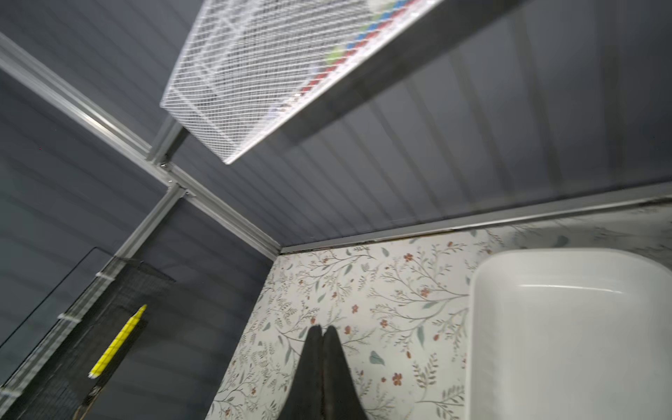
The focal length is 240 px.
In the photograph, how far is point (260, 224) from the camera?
0.805m

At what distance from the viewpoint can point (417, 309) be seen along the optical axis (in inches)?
15.60

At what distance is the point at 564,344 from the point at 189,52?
48.8 centimetres

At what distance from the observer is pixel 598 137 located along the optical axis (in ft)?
0.943

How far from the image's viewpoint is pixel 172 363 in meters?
0.616

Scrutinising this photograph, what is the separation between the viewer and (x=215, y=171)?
634 mm

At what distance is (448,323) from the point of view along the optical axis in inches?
13.92

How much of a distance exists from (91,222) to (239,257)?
381mm

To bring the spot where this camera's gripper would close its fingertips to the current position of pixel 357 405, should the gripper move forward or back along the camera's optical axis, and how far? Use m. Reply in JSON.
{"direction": "back", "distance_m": 0.035}

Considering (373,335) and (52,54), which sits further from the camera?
(52,54)

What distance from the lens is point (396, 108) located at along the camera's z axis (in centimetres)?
34.2

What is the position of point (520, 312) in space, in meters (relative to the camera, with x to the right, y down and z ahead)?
(0.253, 0.129, 0.301)

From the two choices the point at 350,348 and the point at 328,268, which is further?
the point at 328,268

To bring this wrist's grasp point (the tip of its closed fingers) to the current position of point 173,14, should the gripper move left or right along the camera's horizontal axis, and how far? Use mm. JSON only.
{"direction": "left", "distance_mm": 219}

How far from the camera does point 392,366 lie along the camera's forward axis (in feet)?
1.219

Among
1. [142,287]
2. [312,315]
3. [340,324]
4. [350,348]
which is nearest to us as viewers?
[350,348]

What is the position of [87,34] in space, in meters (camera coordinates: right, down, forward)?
(-0.426, -0.288, 0.424)

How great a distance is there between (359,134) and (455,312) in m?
0.302

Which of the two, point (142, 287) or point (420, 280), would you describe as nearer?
point (420, 280)

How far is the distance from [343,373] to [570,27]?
348mm

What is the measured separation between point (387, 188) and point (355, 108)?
17.6 cm

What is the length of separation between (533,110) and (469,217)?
200mm

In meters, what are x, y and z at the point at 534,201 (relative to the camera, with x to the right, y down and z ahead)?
(0.346, -0.005, 0.385)

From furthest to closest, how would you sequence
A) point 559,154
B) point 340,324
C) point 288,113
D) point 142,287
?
point 142,287
point 340,324
point 559,154
point 288,113

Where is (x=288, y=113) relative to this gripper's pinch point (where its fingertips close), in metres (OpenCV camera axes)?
(-0.035, -0.138, 0.147)

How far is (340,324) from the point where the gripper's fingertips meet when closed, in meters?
0.430

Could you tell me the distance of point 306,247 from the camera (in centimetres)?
76.3
